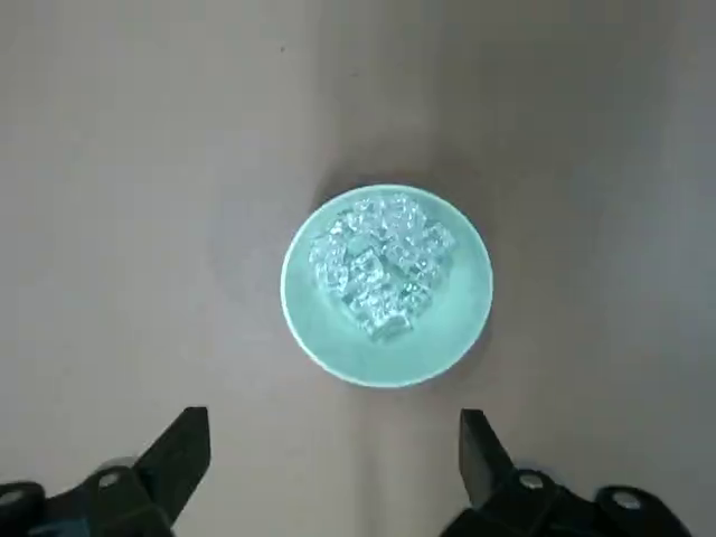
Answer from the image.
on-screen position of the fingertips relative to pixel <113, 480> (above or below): Above.
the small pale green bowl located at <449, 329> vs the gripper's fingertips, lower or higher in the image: Higher.
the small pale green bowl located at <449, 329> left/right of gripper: Right.
